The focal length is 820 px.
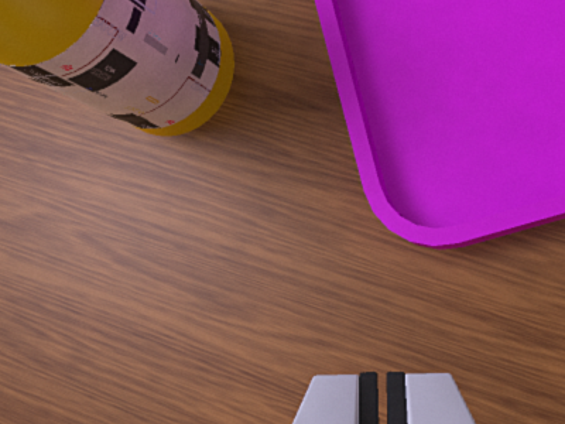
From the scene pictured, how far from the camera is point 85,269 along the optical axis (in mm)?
381

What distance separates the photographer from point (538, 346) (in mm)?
311

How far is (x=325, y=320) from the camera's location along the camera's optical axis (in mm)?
341

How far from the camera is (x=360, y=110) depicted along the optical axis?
33.2 centimetres

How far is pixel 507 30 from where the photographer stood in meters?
0.329

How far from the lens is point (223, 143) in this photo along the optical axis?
367 millimetres

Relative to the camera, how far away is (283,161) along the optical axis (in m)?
0.357

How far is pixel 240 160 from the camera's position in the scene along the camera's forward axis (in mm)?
363

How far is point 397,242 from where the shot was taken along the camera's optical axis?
0.335 m

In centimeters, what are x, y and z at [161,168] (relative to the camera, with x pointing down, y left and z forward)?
(-1.9, 5.4, 37.5)
